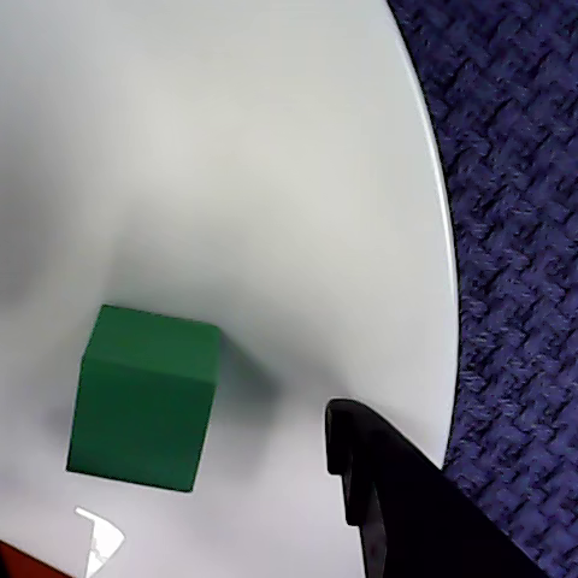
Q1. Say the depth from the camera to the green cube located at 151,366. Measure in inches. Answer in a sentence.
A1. The estimated depth of the green cube located at 151,366 from the camera is 3.9 inches.

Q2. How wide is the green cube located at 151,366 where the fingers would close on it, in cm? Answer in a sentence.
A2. The green cube located at 151,366 has a width of 2.0 centimeters.

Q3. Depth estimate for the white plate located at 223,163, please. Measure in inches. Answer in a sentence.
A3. In this image, the depth of the white plate located at 223,163 is roughly 4.1 inches.

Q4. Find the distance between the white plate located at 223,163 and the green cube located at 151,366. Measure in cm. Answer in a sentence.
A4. A string stretched from the white plate located at 223,163 to the green cube located at 151,366 would measure 3.4 centimeters.

